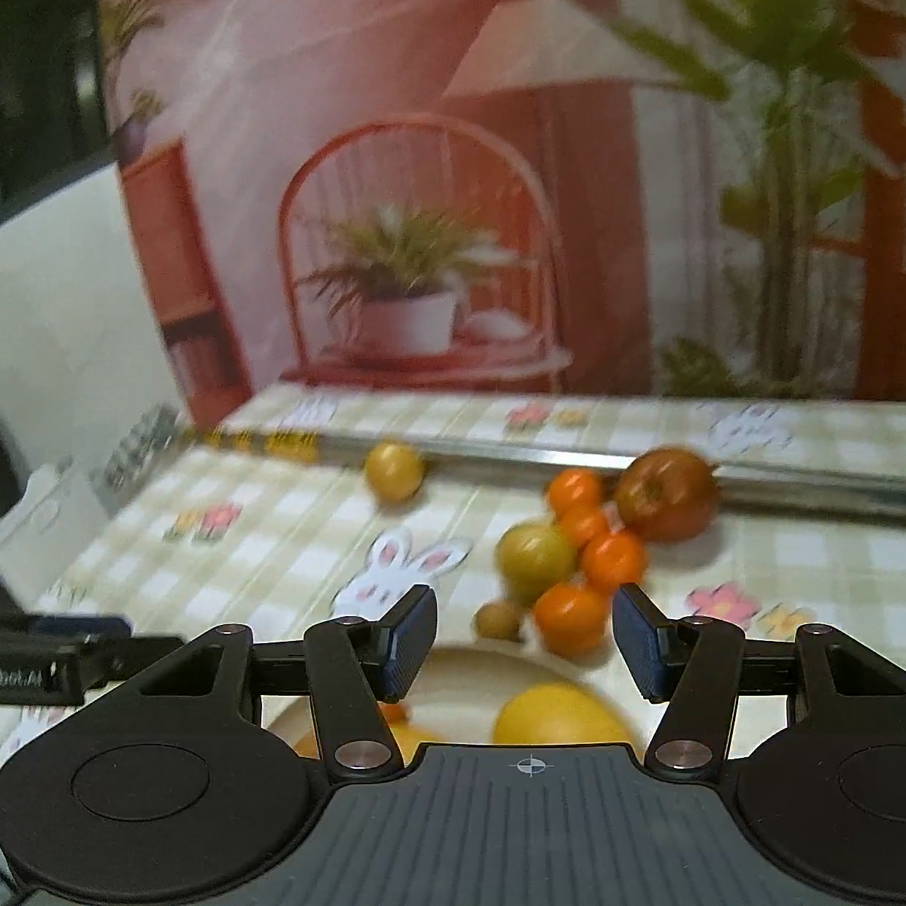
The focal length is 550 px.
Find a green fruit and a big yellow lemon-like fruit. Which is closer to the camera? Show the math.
Green fruit: at (535, 558), depth ≈ 30.9 cm
Big yellow lemon-like fruit: at (551, 712), depth ≈ 19.7 cm
Comparison: 19.7 < 30.9
Closer: big yellow lemon-like fruit
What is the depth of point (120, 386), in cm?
113.3
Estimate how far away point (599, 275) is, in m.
0.660
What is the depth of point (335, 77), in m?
0.552
